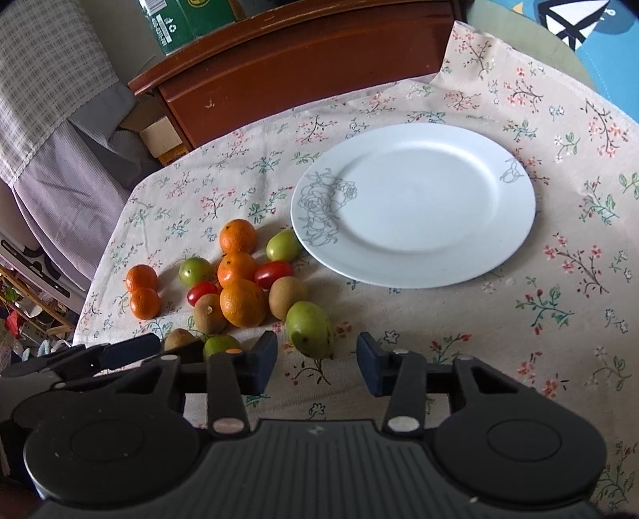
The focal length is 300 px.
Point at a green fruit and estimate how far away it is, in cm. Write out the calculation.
Pixel: (309, 330)
Opposite edges: (309, 302), (309, 357)
Size in pixels = 357 - 302 = 55 px
True size ~ 3.3 cm
Depth = focal length * true size / size in pixels = 300 * 3.3 / 55 = 18.0 cm
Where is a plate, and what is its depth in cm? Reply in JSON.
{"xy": [402, 206], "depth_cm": 22.8}
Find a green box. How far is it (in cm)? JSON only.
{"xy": [178, 31], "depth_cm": 26.0}
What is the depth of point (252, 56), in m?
0.312
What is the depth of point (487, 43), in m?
0.239
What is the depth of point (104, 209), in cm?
51.3
